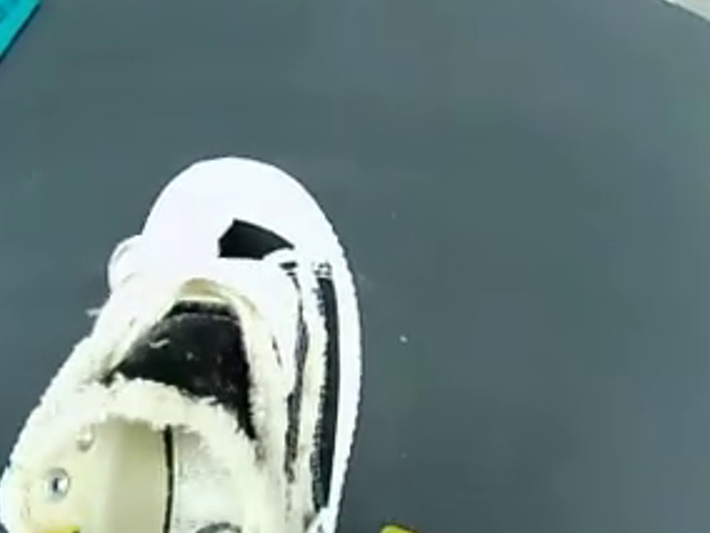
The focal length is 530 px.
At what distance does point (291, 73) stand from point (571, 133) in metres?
0.179

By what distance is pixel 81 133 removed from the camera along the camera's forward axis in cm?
29.1

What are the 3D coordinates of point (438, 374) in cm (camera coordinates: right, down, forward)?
(3.9, 4.8, 23.7)

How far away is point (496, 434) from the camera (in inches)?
8.91

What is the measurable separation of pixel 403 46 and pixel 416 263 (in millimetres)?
163

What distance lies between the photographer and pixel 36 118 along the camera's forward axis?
298 millimetres

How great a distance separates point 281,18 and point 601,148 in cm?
22.9

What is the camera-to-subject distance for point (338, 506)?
0.206 meters

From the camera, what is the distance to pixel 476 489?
215 millimetres

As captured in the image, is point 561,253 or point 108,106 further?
point 108,106

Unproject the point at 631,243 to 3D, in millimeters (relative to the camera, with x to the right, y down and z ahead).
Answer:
(163, -17, 277)

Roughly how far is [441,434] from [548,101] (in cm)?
22.5

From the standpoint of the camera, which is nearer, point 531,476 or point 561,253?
point 531,476

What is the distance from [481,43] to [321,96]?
128mm

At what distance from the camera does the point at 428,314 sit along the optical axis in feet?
0.817

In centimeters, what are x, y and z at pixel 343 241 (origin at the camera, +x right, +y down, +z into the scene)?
(-0.5, -1.2, 26.3)

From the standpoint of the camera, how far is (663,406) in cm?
23.7

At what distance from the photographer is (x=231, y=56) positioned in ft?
1.059

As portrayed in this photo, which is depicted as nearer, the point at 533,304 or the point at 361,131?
the point at 533,304

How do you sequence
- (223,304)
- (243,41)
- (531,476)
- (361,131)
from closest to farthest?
(223,304) < (531,476) < (361,131) < (243,41)

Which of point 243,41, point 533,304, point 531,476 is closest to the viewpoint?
point 531,476

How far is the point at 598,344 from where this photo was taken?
0.816ft

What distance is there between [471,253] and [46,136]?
0.875 feet
